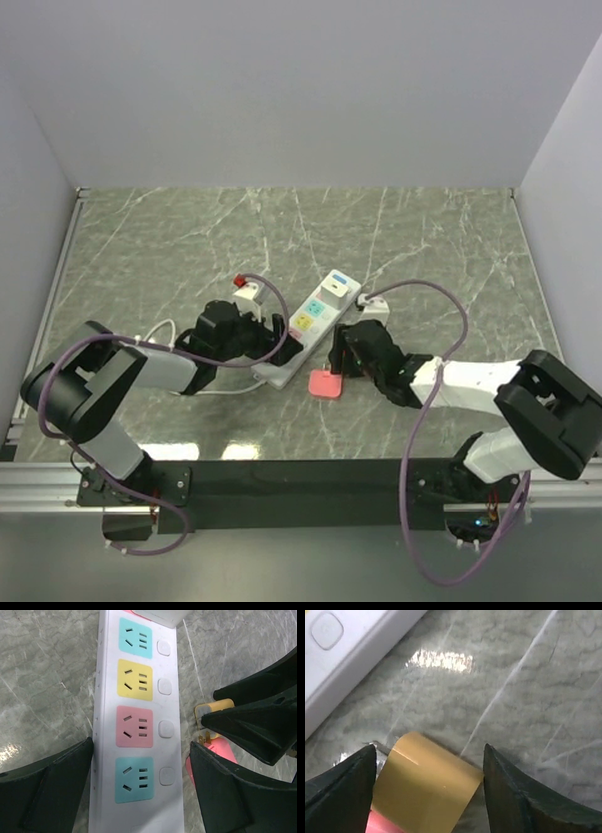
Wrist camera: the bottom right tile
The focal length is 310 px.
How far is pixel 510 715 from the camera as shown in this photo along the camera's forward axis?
0.506 ft

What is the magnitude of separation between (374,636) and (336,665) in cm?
2.3

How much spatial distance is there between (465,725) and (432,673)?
0.032 m

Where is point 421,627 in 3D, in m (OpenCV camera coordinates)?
(-0.017, -0.050, 0.162)

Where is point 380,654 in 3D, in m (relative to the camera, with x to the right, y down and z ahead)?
(-0.036, -0.033, 0.148)

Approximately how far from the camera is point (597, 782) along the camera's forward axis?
14.7 centimetres

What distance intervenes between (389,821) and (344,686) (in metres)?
0.072

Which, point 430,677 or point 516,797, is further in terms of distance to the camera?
point 430,677

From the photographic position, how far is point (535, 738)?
152mm

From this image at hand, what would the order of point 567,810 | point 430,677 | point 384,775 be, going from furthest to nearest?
1. point 430,677
2. point 384,775
3. point 567,810

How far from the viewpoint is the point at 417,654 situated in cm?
16.3

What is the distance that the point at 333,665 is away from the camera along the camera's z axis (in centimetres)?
14.0

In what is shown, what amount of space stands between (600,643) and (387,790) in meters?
0.121

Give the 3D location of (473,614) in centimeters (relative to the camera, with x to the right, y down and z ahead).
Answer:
(1.0, -5.5, 15.6)

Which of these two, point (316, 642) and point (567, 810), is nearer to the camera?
point (567, 810)

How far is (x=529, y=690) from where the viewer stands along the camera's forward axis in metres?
0.152

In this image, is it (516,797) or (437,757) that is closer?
(516,797)

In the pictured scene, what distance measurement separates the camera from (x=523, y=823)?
0.076m

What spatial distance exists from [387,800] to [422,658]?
2.95 inches

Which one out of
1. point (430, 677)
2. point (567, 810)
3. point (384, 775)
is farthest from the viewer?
point (430, 677)

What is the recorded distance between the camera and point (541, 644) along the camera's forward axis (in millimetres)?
150

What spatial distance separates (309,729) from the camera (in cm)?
16.3

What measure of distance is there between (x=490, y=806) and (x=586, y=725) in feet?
0.201
